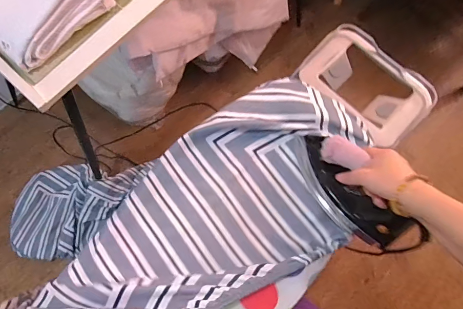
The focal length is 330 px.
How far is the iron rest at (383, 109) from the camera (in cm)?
67.9
